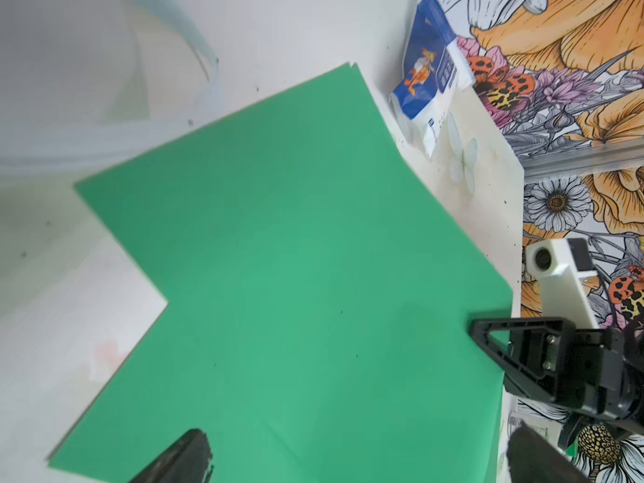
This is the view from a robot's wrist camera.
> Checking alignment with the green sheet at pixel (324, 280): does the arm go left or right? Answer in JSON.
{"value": "left"}
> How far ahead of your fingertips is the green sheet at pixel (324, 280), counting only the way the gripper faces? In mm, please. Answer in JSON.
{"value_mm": 140}
